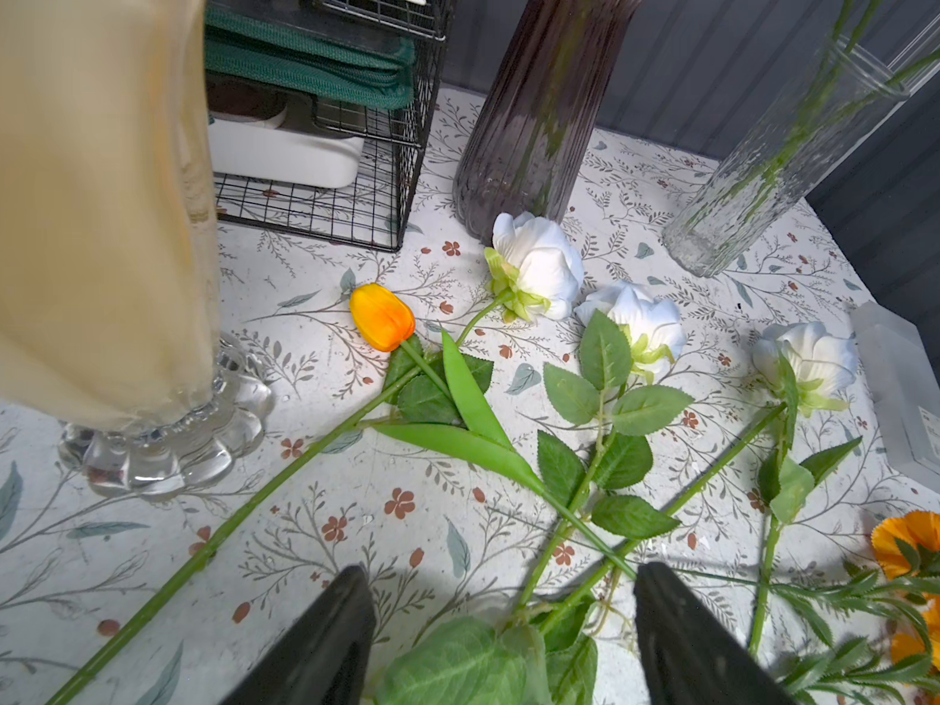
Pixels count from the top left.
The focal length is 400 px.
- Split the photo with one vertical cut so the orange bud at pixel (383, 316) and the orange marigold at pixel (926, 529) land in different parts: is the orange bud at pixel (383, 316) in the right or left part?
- Left.
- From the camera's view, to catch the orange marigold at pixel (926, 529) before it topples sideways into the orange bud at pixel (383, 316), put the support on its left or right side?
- Left.
